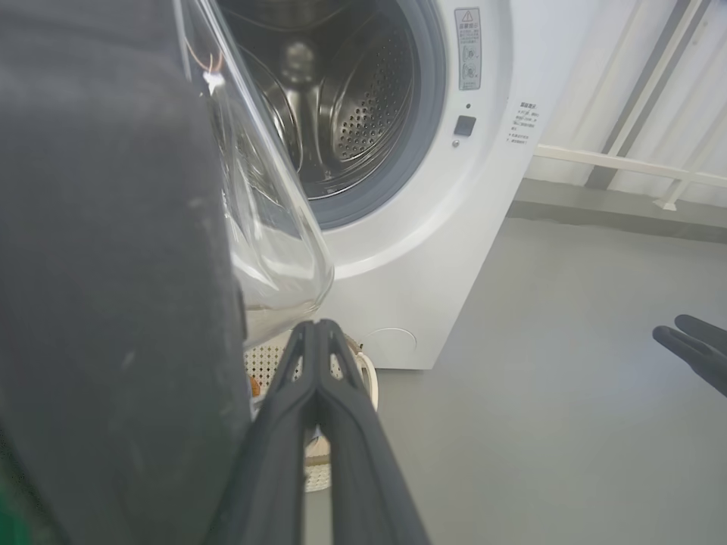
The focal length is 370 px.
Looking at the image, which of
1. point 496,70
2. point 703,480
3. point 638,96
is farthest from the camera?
point 638,96

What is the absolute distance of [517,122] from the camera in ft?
1.463

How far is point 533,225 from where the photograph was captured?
1414 millimetres

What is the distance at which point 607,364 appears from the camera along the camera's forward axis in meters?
0.871

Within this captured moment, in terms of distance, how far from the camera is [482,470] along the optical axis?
0.613 m

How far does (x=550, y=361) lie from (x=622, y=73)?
3.535 feet

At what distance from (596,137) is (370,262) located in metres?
1.308

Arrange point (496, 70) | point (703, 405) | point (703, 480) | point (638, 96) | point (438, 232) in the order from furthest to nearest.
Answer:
point (638, 96) > point (703, 405) > point (703, 480) > point (438, 232) > point (496, 70)

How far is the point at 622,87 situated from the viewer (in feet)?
4.349

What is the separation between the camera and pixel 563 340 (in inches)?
35.89

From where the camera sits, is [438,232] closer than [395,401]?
Yes

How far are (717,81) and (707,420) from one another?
3.506 ft

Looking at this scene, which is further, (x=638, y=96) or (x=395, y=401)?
(x=638, y=96)

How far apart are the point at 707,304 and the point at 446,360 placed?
920mm

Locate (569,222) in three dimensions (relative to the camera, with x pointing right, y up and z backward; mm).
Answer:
(765, 186, -1466)

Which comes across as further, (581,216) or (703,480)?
(581,216)

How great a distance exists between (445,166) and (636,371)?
0.714 metres

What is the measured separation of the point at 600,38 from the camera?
119.3cm

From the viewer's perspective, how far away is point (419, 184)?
0.497 m

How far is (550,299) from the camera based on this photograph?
1040 mm

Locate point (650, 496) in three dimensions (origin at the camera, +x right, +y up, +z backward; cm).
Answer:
(46.0, -35.9, -63.2)

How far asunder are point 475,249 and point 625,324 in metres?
0.697

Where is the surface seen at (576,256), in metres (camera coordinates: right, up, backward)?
(0.681, 0.051, -1.268)
